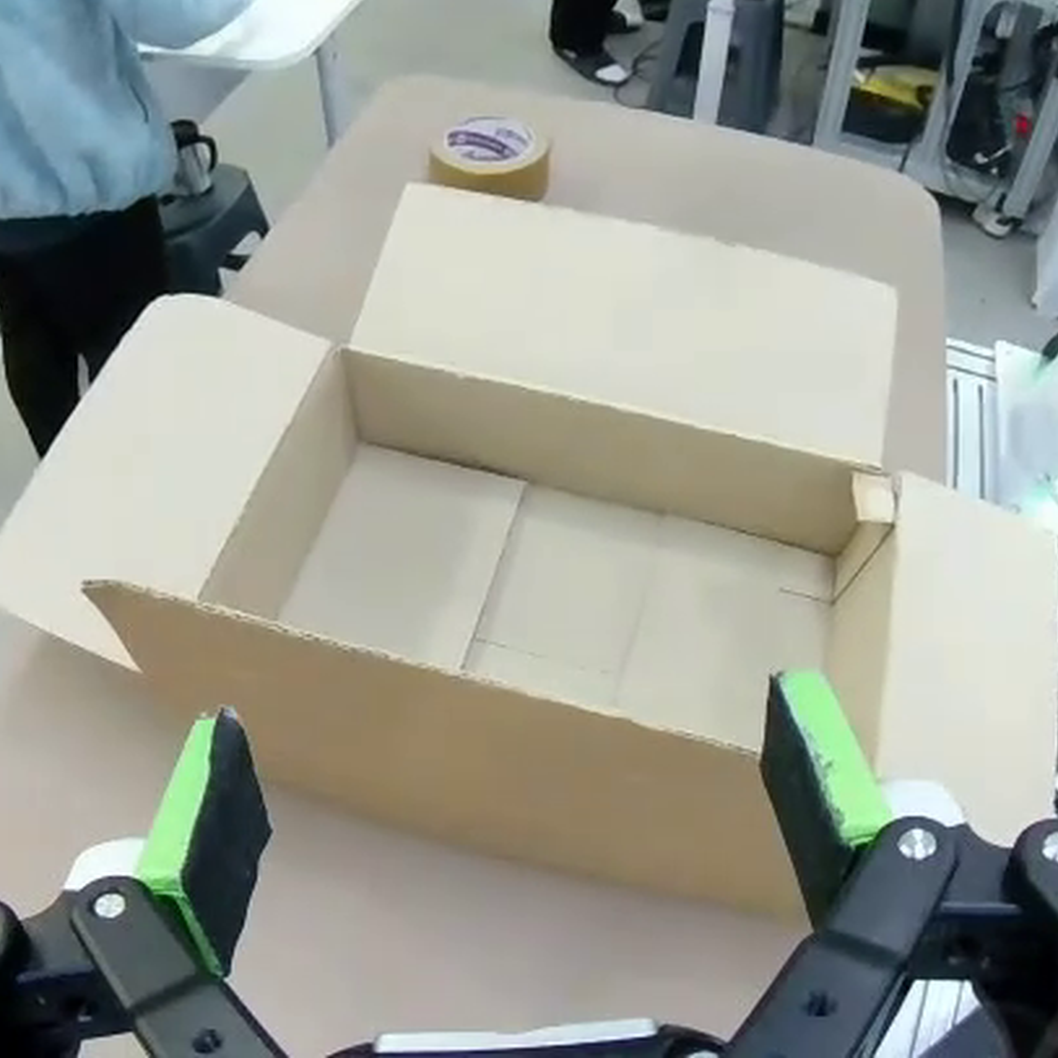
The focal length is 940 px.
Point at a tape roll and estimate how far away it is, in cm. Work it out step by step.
Location: (487, 154)
Edge pixels: (434, 145), (549, 164)
Apparent span = √((549 - 434)² + (164 - 145)²) = 117 px
Actual span ≈ 10.2 cm
Depth = focal length × actual span / apparent span = 940 × 10.2 / 117 = 81.9 cm
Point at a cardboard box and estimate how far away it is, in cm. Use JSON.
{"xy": [492, 557], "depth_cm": 60.6}
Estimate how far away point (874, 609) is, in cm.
49.3
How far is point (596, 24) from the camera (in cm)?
223.3
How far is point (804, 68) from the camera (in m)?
2.377
